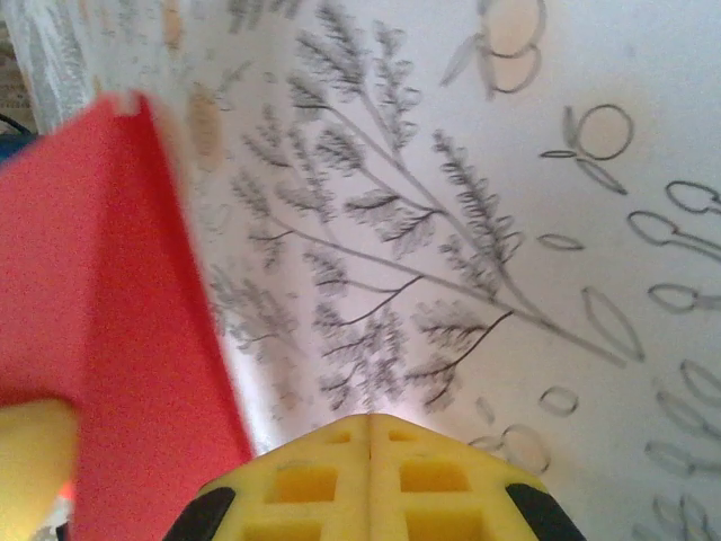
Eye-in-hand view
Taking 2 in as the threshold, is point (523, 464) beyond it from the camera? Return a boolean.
True
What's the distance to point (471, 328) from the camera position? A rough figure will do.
0.08 m.
